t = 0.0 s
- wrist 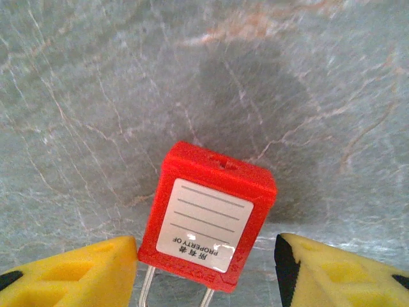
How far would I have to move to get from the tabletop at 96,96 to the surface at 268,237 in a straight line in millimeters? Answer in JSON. {"answer_mm": 92}
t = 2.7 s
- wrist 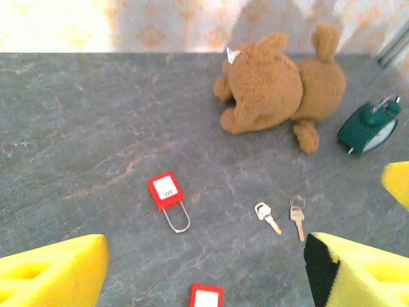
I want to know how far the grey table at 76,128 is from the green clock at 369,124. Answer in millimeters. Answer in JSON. {"answer_mm": 490}
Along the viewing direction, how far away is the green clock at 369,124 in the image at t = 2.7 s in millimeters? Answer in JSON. {"answer_mm": 421}
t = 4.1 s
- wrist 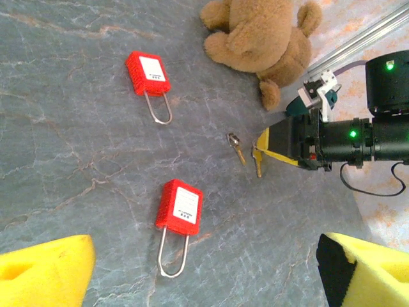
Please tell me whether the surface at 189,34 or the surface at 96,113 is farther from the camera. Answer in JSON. {"answer": "surface at 189,34"}
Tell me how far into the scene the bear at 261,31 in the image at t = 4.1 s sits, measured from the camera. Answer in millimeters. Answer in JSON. {"answer_mm": 367}
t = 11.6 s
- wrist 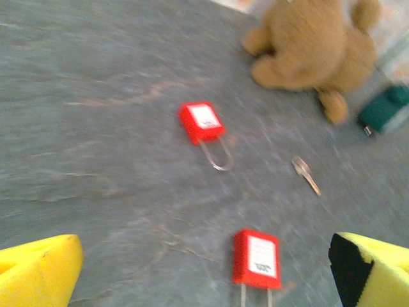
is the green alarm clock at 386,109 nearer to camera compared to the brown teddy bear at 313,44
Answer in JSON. {"answer": false}
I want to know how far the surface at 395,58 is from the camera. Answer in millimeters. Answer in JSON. {"answer_mm": 702}
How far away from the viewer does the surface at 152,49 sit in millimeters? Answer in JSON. {"answer_mm": 347}
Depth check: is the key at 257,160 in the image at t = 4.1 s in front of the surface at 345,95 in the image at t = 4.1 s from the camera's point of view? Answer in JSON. {"answer": true}
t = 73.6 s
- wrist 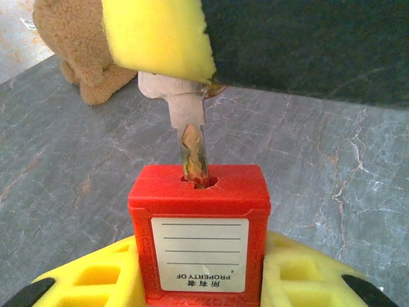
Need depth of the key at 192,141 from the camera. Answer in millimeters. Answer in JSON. {"answer_mm": 72}
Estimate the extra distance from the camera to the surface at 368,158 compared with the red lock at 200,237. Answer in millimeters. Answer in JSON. {"answer_mm": 193}
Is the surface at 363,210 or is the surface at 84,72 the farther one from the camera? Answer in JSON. {"answer": "surface at 84,72"}
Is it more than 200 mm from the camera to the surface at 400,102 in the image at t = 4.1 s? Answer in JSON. {"answer": true}
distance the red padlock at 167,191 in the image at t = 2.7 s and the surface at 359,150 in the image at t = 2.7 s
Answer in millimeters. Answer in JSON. {"answer_mm": 354}
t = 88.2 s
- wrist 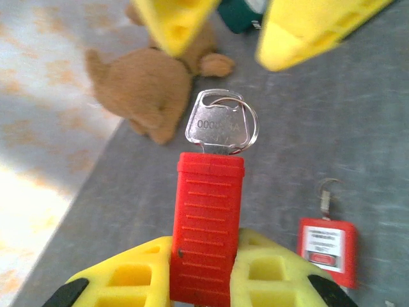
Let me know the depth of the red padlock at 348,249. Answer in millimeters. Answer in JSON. {"answer_mm": 180}
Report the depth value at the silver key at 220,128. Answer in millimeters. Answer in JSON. {"answer_mm": 93}
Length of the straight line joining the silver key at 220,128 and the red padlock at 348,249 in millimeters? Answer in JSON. {"answer_mm": 154}
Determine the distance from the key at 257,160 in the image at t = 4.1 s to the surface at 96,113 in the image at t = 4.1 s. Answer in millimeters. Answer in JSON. {"answer_mm": 247}
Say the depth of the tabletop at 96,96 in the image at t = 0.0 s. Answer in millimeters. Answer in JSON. {"answer_mm": 99}
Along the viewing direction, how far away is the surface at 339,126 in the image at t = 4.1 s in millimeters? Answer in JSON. {"answer_mm": 316}
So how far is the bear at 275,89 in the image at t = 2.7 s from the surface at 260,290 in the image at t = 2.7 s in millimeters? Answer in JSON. {"answer_mm": 280}
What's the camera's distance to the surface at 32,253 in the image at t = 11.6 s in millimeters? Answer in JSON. {"answer_mm": 76}
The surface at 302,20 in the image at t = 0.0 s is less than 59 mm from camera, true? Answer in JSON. {"answer": false}
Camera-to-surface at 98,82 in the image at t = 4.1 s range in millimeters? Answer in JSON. {"answer_mm": 255}
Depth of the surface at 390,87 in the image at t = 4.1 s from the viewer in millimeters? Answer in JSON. {"answer_mm": 281}
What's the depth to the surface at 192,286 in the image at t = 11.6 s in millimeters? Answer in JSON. {"answer_mm": 208}
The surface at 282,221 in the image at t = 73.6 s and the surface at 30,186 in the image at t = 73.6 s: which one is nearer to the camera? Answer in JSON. {"answer": "surface at 282,221 in the image at t = 73.6 s"}
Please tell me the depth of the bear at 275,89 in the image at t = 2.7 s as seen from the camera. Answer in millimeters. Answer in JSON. {"answer_mm": 373}
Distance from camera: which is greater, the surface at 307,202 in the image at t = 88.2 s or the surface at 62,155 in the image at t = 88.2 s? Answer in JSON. {"answer": "surface at 62,155 in the image at t = 88.2 s"}
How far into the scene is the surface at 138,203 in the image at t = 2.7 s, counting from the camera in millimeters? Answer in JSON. {"answer_mm": 363}
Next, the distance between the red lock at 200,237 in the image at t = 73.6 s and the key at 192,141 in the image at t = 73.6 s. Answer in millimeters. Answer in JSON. {"answer_mm": 27}
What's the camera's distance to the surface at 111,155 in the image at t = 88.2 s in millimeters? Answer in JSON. {"answer_mm": 547}
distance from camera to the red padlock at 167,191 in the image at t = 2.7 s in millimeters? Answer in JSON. {"answer_mm": 359}
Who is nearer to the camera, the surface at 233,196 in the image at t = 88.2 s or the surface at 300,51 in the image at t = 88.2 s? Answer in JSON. {"answer": "surface at 233,196 in the image at t = 88.2 s"}
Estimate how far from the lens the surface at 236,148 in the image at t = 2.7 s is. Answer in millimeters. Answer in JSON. {"answer_mm": 443}
